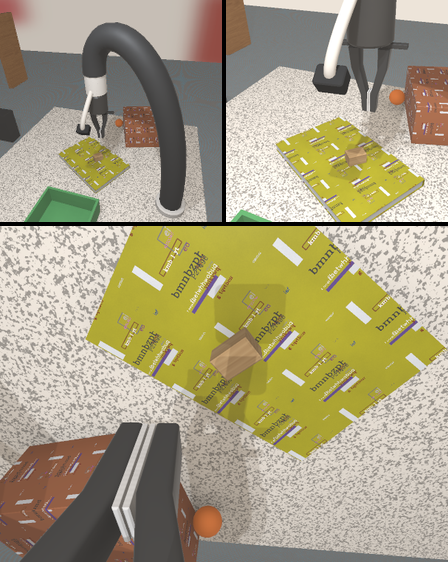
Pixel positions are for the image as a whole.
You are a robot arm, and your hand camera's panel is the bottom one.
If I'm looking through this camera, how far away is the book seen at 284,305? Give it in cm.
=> Depth: 20.7 cm.
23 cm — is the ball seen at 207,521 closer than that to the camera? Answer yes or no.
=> No.
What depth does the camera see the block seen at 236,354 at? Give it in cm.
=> Close to 20.7 cm.
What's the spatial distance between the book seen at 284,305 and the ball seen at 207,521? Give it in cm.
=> Roughly 28.5 cm in a straight line.
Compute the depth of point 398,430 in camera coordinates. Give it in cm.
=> Close to 29.3 cm.
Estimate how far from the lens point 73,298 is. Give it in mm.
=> 230 mm from the camera.
